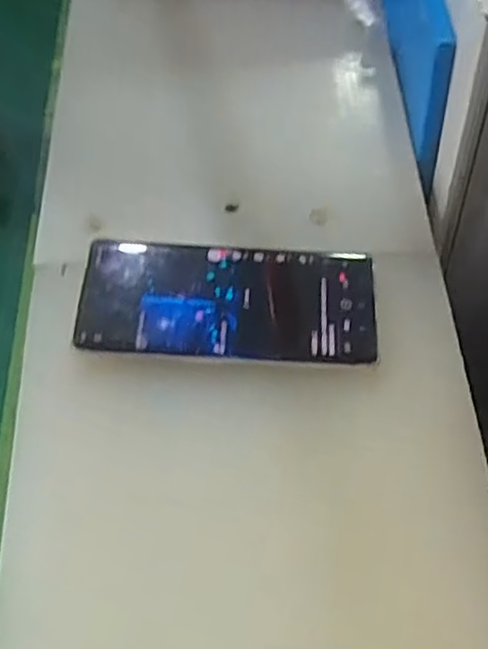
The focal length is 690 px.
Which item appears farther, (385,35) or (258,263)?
(385,35)

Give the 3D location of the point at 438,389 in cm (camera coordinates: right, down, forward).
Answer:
(10.2, 3.4, 35.7)

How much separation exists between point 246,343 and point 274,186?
119 mm

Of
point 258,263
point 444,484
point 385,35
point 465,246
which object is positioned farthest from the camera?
point 385,35

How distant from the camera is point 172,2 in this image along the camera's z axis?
533 millimetres

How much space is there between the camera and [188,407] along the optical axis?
360mm

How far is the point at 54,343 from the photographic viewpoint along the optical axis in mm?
361

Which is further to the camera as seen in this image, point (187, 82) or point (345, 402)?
point (187, 82)

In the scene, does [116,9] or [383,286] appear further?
[116,9]

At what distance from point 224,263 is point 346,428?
114mm

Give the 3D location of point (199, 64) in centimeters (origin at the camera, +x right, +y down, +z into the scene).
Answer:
(-3.0, -17.8, 49.1)

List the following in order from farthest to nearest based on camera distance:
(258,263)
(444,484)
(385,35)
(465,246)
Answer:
1. (385,35)
2. (465,246)
3. (258,263)
4. (444,484)

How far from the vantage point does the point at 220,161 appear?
1.454 ft

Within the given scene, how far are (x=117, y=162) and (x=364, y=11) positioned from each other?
21.8cm

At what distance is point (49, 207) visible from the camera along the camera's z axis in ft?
1.40

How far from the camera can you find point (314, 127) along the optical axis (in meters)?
0.45

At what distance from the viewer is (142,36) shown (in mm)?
514

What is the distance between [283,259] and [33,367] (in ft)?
0.48

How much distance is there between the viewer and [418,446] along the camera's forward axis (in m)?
0.36

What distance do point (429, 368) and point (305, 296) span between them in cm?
7.7

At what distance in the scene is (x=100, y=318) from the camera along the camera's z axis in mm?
372

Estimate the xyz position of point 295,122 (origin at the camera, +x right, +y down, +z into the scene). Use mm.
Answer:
(33, -128, 451)

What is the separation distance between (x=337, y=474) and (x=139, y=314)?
0.447 ft
